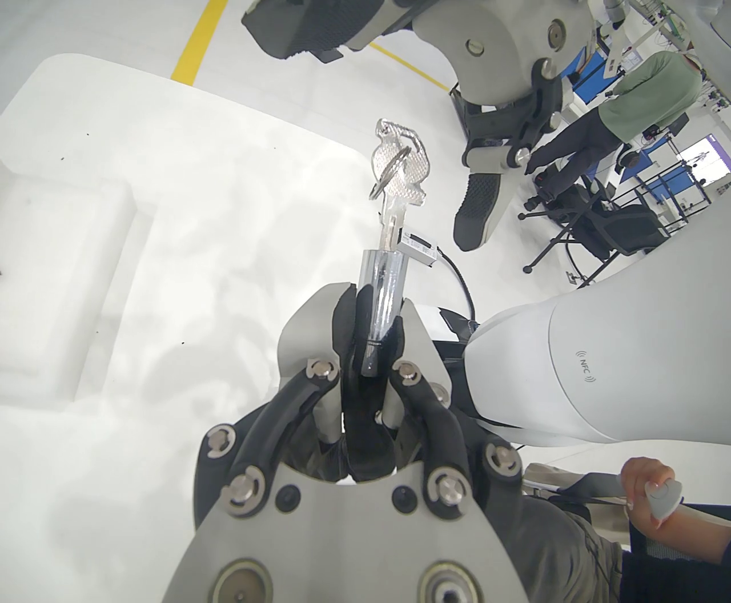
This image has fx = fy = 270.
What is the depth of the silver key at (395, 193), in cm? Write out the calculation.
Physical size ≈ 4.8 cm
Endpoints: (388, 250), (405, 128)
Apparent size = sqrt((405 - 388)^2 + (250 - 128)^2) = 123 px
Distance from the camera = focal length * physical size / apparent size = 270 * 4.8 / 123 = 10.5 cm
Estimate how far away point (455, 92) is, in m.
2.654
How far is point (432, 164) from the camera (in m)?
2.002
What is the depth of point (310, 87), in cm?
168.7
